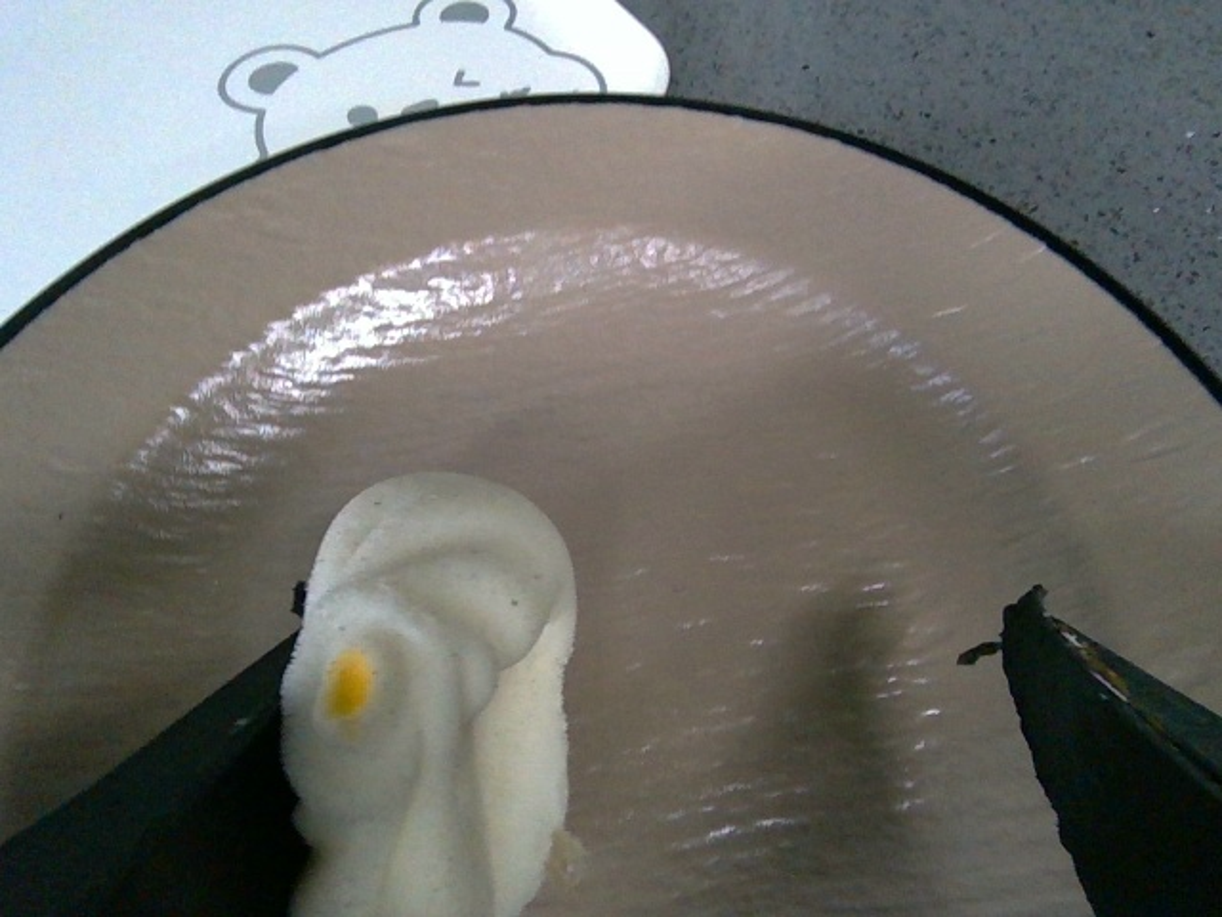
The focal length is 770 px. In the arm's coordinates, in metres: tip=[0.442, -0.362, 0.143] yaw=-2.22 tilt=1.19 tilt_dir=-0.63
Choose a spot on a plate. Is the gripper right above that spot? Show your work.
Plate: at (816, 405)
Going straight down, the gripper lands at: (669, 695)
Offset right in the picture ≈ 0.030 m
Offset up in the picture ≈ 0.054 m
Picture right, in the arm's axes = (cos(yaw), sin(yaw)) = (cos(-2.22), sin(-2.22)) = (-0.605, -0.797)
Picture up, in the arm's axes = (-sin(yaw), cos(yaw)) = (0.797, -0.605)
Move = offset right · picture right + offset up · picture up = 0.030 · (-0.605, -0.797) + 0.054 · (0.797, -0.605) = (0.025, -0.057) m
Goal = tip + move = (0.442, -0.362) + (0.025, -0.057) = (0.467, -0.419) m
Length of the move = √(0.025² + (-0.057)²) = 0.062 m
Lined up (within 0.02 m)? 0.062 ≥ 0.02, so no
